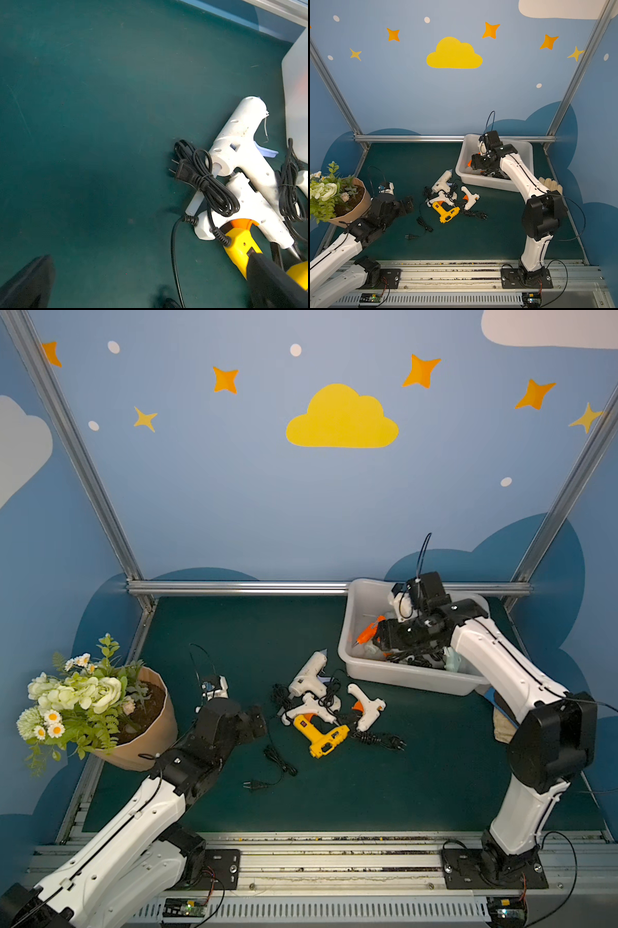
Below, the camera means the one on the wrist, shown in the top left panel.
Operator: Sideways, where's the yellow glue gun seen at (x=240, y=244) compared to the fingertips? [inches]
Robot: right 3.6 inches
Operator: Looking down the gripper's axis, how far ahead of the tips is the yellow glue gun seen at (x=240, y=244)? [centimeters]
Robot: 7.4 centimeters
